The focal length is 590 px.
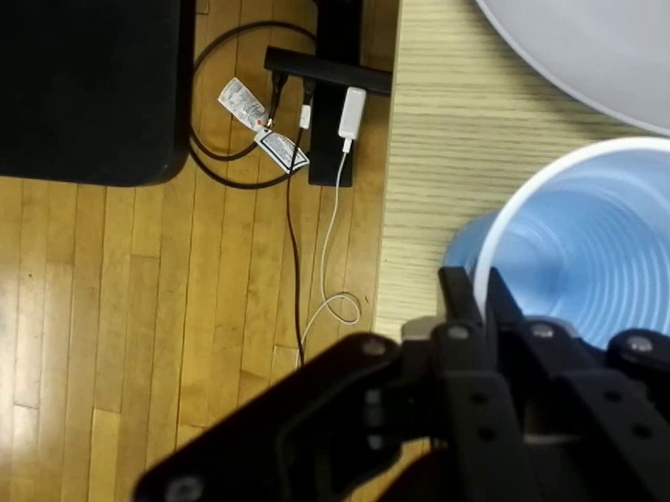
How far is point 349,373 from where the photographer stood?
11.1 cm

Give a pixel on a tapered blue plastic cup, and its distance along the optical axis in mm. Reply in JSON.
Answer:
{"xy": [616, 233], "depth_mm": 212}

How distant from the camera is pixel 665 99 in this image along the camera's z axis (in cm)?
24.4

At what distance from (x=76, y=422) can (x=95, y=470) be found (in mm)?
102

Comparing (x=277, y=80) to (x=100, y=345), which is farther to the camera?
(x=100, y=345)

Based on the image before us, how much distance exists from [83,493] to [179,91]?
46.13 inches

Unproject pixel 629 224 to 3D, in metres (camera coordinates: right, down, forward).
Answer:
(0.103, -0.009, 0.203)

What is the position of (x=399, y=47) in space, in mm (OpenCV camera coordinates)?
(30, -93, 270)

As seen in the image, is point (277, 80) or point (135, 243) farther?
point (135, 243)

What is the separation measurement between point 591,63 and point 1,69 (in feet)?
0.82

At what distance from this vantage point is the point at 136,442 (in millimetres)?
1151

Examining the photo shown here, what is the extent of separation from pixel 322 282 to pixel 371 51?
0.39m

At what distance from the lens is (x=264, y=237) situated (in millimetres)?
1040

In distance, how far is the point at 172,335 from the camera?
1109 millimetres

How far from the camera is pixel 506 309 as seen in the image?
0.14 m

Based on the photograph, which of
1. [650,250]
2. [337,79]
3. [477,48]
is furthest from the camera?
[337,79]

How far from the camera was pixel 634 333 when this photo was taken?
0.12 meters

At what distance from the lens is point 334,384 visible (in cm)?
10.9
